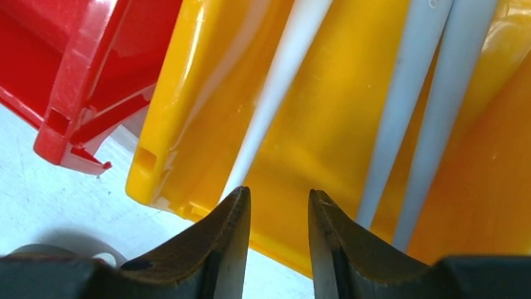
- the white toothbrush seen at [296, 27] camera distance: 12.9cm.
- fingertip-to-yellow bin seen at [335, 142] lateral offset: 2.7cm right.
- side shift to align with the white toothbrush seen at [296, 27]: 0.7cm right.
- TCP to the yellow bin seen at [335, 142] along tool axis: 3.5cm.
